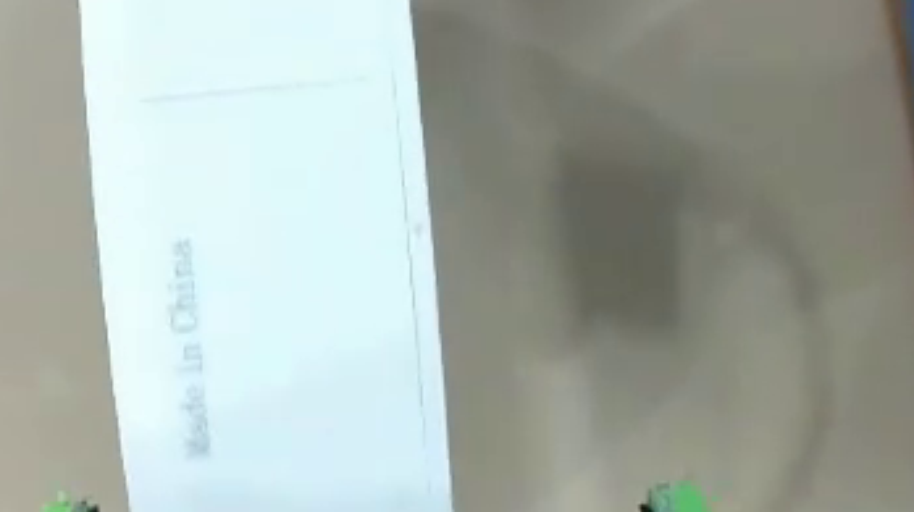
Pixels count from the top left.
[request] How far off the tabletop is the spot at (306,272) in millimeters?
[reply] About 71 mm
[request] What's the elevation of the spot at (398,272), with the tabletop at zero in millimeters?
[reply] About 70 mm
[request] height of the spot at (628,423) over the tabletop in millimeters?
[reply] About 0 mm
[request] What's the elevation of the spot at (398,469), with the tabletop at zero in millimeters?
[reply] About 71 mm
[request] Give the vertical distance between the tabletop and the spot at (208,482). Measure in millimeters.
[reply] About 71 mm
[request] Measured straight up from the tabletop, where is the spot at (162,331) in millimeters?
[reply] About 71 mm
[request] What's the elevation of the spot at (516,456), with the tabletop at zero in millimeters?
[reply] About 0 mm
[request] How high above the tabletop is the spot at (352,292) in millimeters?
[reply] About 70 mm
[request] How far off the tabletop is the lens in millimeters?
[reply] About 197 mm
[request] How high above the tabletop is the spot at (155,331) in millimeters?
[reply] About 71 mm
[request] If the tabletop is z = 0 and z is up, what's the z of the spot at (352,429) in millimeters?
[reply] About 71 mm
